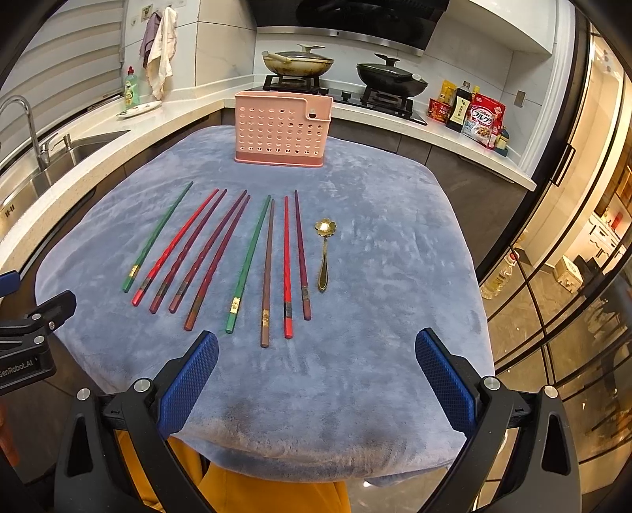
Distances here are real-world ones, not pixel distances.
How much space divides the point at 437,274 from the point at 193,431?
0.354m

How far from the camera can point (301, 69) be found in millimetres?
781

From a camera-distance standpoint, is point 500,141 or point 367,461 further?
point 500,141

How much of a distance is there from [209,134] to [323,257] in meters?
0.537

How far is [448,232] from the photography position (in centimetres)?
40.0

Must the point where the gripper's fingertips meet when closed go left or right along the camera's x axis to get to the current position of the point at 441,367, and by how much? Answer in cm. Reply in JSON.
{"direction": "right", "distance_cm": 4.8}

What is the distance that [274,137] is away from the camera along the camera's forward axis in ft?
1.391

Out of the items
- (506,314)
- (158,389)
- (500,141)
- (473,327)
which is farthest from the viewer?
(506,314)

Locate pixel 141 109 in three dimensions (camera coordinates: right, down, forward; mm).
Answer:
(-707, -628, 637)

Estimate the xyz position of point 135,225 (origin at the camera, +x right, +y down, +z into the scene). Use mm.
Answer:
(-284, -63, 302)

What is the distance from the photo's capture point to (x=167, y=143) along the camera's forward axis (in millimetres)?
539

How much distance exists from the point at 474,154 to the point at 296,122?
71.6 centimetres

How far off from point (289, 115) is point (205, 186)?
0.201 m

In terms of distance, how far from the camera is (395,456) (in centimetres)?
16.6

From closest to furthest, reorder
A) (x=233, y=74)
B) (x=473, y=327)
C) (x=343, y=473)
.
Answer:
1. (x=343, y=473)
2. (x=473, y=327)
3. (x=233, y=74)

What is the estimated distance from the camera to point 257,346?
224 mm

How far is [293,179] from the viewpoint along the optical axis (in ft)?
1.434

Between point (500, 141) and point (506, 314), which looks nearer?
point (500, 141)

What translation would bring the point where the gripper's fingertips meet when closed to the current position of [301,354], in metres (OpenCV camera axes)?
(-0.017, 0.050, 0.097)

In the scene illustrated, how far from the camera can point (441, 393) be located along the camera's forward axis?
0.080m

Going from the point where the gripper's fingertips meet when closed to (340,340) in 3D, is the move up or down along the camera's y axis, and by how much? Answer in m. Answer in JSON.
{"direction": "down", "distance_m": 0.041}

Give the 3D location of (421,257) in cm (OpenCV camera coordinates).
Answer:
(15.5, -1.1, 34.3)

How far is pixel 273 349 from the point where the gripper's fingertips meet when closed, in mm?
115

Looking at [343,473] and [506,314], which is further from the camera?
[506,314]

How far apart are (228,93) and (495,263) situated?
1.539 m

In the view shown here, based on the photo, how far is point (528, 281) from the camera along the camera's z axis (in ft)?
2.620

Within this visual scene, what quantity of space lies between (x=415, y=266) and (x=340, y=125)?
2.200ft
